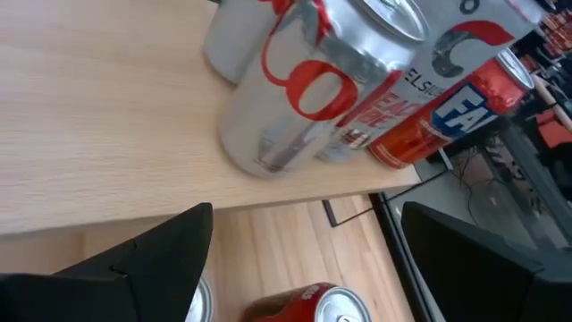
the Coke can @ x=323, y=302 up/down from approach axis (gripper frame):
11.0 centimeters down
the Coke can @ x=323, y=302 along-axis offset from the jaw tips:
6.1 centimeters
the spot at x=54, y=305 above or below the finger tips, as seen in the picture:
below
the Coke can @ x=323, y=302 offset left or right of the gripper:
1.7 centimeters to the right
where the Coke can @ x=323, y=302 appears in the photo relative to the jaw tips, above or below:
below
